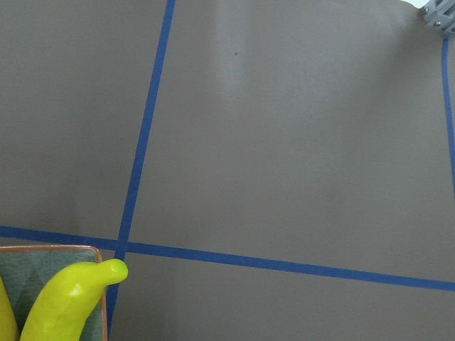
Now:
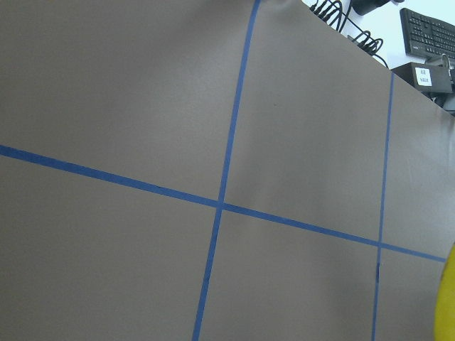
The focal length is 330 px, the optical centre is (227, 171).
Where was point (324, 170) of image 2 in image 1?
out of view
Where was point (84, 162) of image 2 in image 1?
[320, 261]
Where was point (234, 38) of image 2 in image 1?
[433, 90]
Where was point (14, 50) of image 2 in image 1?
[243, 162]
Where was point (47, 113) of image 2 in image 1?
[280, 216]
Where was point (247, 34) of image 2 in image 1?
[446, 82]
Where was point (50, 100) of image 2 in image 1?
[280, 203]
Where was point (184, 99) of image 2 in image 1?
[399, 171]
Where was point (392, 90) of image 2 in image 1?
out of view
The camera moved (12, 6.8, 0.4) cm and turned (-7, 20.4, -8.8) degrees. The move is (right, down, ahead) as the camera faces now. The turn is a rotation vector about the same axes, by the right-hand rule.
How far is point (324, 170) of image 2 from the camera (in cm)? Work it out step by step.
Same point in image 1: out of view, so can't triangulate
Depth by eye: about 59.9 cm
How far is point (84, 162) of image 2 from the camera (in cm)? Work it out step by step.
Same point in image 1: (320, 261)
Lens distortion: small
With the camera's turn undone = (320, 261) rotated by (7, -20.4, 8.8) degrees = (189, 220)
Disparity in x = 189 - 84 = 105 px
Pixels from centre = 189 - 227 = -38 px
Depth = (focal length * move right - pixels from centre * move ahead) / disparity = (330 * 12 - (-38) * 0.4) / 105 = (3960 - (-15.2)) / 105 = 3975.2 / 105 = 37.9 cm
